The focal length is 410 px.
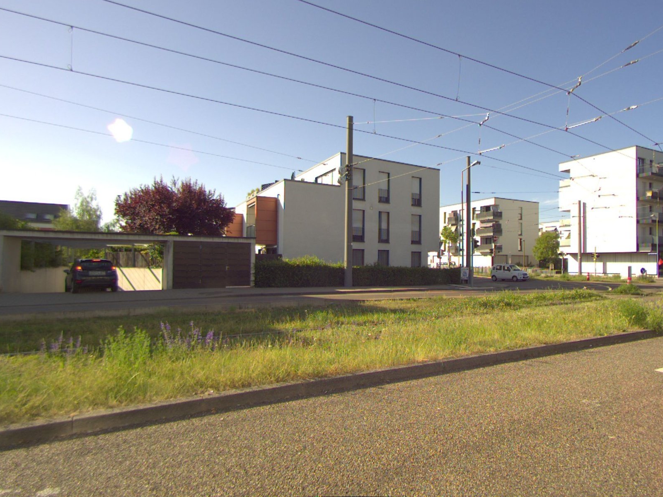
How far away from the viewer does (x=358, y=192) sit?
30120 millimetres

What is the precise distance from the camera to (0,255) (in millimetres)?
17987

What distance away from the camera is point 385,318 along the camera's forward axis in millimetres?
9813

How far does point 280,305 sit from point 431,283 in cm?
1564

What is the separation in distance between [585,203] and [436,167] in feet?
117

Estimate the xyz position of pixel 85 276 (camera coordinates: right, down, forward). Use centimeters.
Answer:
(-1005, 112, 1736)

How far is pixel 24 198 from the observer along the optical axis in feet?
209

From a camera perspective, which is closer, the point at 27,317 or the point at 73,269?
the point at 27,317

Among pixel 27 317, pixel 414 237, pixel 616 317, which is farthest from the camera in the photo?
pixel 414 237

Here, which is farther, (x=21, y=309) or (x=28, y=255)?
(x=28, y=255)

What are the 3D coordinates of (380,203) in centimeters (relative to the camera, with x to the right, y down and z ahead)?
(371, -324, 3076)

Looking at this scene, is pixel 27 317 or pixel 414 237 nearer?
pixel 27 317

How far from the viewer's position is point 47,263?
2681cm

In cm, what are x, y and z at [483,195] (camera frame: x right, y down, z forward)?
(2875, -963, 7565)

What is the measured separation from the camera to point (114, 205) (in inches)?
1285

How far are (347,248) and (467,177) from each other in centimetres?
1459

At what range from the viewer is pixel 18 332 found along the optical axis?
26.7 ft

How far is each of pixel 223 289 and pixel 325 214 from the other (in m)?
11.0

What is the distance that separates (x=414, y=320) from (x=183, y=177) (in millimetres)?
23485

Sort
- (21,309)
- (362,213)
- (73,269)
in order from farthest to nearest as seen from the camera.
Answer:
(362,213) → (73,269) → (21,309)

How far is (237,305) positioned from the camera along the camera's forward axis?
507 inches

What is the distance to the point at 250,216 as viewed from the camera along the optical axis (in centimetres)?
3011

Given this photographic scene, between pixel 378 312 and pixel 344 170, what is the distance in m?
15.0
